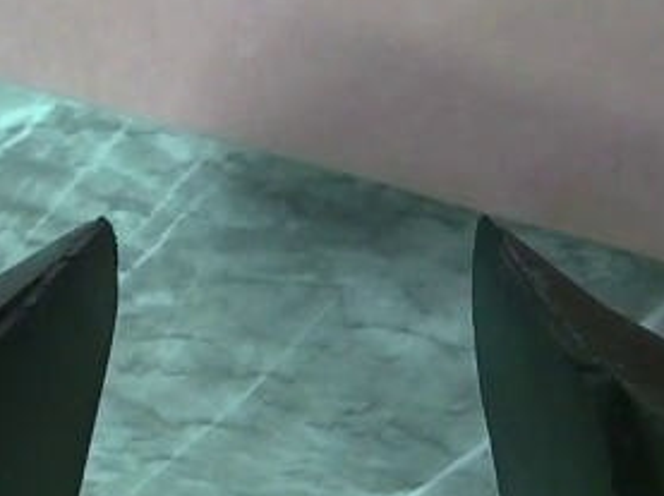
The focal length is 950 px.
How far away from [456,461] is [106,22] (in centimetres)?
10.9

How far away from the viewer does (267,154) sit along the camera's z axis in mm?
168

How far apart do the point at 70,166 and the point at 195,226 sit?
2.6cm

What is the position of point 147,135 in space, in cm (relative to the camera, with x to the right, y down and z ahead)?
(-3.3, -2.0, 16.9)

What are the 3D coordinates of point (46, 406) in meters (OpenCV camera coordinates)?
(-0.034, 0.019, 0.114)

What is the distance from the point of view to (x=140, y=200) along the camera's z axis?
0.579 feet

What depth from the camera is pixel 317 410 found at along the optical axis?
195 mm

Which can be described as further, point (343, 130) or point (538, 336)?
point (343, 130)

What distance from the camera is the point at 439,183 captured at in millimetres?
165

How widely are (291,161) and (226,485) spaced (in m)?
0.079

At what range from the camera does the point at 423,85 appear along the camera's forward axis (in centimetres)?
15.6

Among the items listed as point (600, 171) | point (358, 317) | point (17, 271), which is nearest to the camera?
point (17, 271)

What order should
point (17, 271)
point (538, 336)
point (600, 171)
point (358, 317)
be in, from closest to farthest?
point (538, 336) → point (17, 271) → point (600, 171) → point (358, 317)

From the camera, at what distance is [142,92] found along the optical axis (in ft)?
0.541

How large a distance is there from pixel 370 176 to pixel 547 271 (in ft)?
0.172

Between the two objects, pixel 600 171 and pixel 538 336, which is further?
pixel 600 171

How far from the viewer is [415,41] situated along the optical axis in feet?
0.501

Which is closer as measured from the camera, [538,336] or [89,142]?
[538,336]

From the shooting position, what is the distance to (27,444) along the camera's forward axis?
4.25 inches

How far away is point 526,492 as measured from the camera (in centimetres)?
11.0

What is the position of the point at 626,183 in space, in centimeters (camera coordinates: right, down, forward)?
(5.0, -1.1, 15.9)

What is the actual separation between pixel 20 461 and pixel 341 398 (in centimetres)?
9.4

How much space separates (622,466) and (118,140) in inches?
4.71
